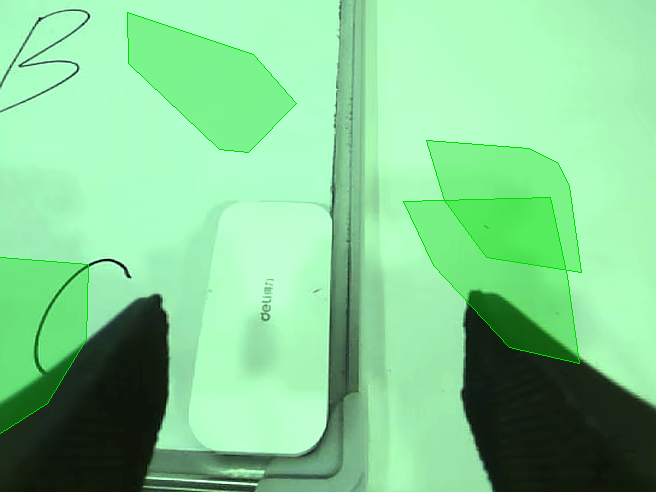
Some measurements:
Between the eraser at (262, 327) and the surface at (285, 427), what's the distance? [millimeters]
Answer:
47 mm
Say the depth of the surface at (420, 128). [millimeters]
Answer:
413 mm
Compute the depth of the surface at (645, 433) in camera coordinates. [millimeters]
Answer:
75 mm
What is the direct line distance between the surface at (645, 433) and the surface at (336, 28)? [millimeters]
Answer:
423 mm
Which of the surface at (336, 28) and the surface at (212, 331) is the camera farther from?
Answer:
The surface at (336, 28)
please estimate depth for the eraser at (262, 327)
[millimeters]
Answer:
287 mm
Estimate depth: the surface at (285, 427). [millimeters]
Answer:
269 mm
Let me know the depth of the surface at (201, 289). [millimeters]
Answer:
334 mm
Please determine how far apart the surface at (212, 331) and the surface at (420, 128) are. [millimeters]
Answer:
214 mm
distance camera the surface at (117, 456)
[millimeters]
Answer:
94 mm
